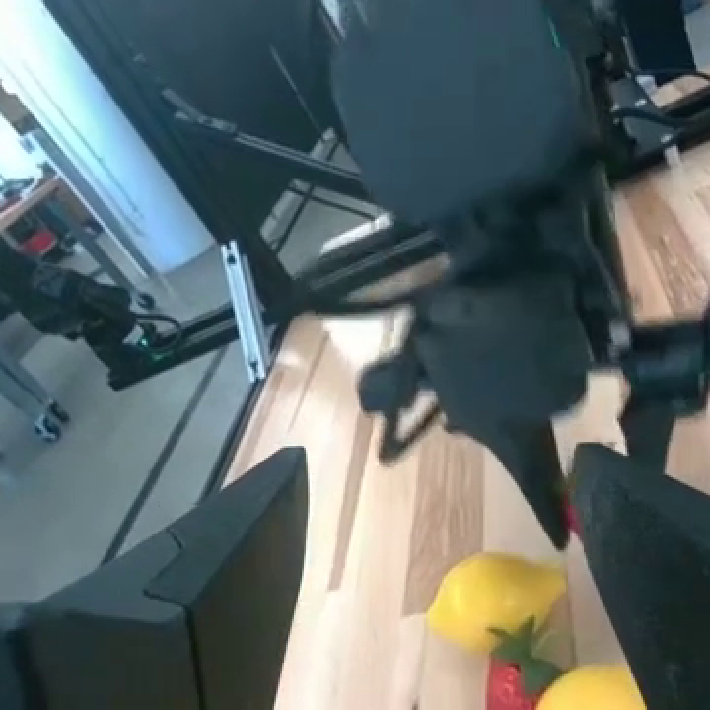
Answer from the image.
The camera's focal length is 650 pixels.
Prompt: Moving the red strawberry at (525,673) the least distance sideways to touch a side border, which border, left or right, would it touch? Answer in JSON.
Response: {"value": "right"}

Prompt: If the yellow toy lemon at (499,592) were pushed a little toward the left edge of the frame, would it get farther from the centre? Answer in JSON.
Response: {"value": "no"}

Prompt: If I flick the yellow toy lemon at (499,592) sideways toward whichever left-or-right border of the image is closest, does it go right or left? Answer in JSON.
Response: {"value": "right"}

